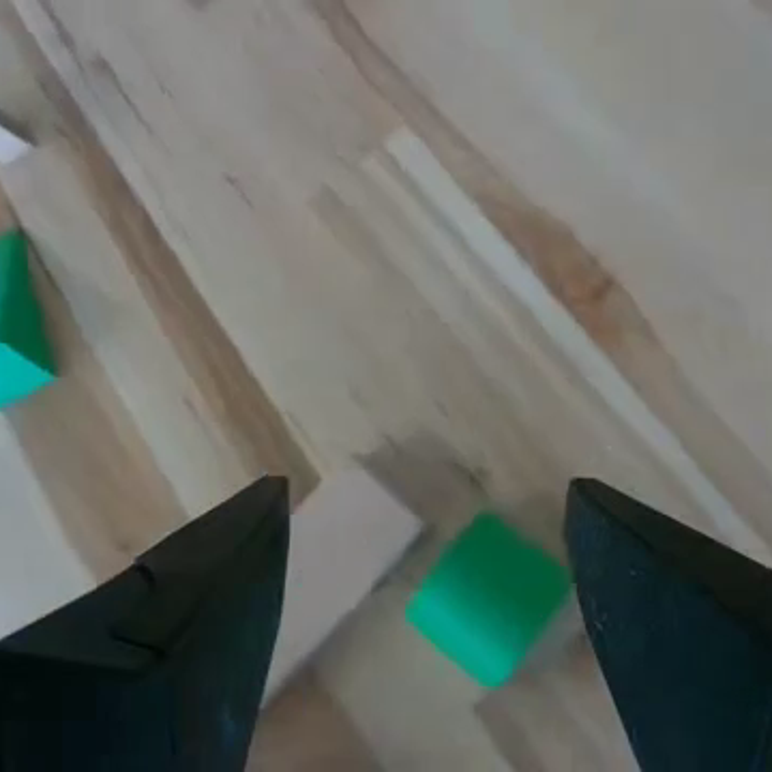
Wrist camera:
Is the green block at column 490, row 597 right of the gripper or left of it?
Right
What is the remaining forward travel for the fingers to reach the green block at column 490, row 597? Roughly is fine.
5 cm
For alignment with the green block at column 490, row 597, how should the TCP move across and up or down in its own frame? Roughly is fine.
Right: 2 cm and down: 5 cm
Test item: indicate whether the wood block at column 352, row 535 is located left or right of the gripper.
Left
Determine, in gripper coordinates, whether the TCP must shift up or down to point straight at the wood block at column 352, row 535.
Down
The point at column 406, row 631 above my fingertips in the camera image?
No
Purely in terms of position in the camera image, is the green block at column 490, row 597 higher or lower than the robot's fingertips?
Lower
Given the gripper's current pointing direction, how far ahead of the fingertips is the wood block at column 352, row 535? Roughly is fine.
7 cm
